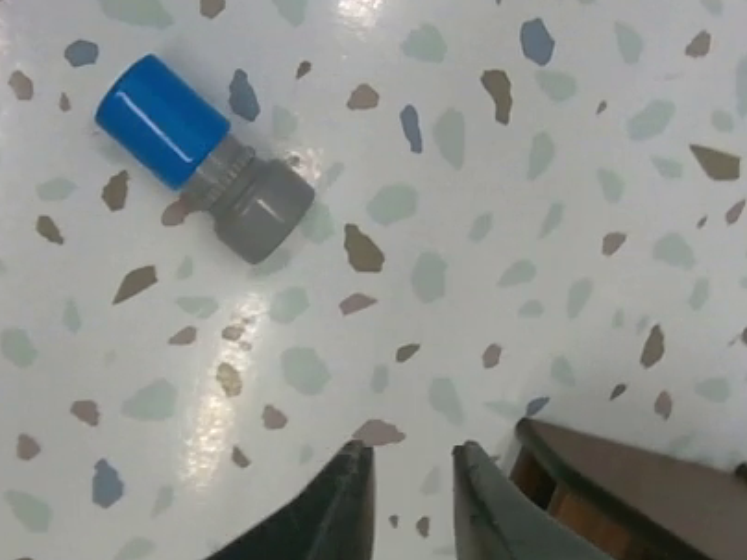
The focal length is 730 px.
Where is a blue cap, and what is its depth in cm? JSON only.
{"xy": [150, 109], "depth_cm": 20.8}
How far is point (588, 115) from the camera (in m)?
0.269
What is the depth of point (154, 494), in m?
0.276
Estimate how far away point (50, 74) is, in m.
0.220
